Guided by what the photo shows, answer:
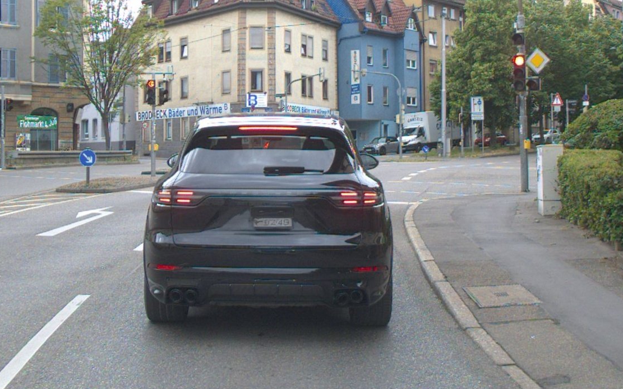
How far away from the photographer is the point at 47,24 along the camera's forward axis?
50.9 m

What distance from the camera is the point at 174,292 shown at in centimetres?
670

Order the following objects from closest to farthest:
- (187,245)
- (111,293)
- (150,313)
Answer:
(187,245) → (150,313) → (111,293)

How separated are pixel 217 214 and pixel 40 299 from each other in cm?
246

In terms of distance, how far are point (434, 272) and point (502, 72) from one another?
57.6 metres

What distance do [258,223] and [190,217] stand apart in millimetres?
517

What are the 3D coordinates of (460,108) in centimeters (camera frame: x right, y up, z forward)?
(1082, 597, 6627)

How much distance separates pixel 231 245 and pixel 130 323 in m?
1.15

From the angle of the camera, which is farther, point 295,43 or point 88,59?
point 295,43

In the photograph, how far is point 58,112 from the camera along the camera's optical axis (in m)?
56.7

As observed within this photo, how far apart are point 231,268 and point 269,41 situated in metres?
64.2

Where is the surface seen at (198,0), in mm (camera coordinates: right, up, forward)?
(-9278, 15227, 73706)

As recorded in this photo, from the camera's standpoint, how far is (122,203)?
18531 millimetres

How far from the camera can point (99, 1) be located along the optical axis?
2059 inches

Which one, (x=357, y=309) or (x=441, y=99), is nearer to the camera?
(x=357, y=309)

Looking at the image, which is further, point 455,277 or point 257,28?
point 257,28

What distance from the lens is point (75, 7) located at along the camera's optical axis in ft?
188

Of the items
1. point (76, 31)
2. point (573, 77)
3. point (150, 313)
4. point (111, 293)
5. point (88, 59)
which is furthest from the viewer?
point (573, 77)

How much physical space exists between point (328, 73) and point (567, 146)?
6479cm

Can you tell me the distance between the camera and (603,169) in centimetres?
1130

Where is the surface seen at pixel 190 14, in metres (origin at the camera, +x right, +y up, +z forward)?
(-9.99, 14.17, 73.69)

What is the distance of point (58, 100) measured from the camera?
5677 centimetres

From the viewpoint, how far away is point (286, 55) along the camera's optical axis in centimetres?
7156
